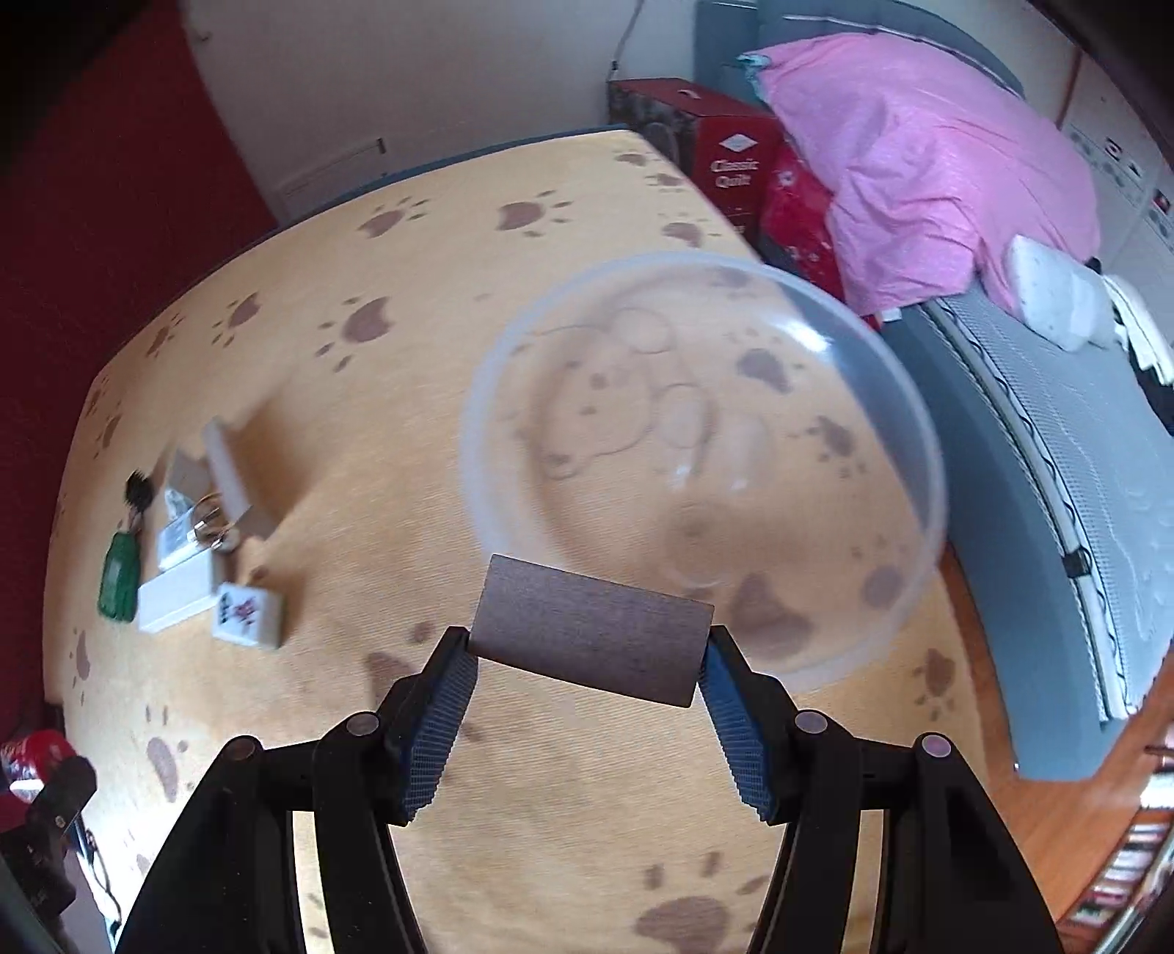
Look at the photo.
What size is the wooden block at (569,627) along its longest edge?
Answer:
58 mm
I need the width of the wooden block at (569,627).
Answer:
27 mm
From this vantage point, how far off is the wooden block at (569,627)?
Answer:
111 mm
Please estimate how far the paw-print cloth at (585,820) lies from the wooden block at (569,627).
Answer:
110 mm
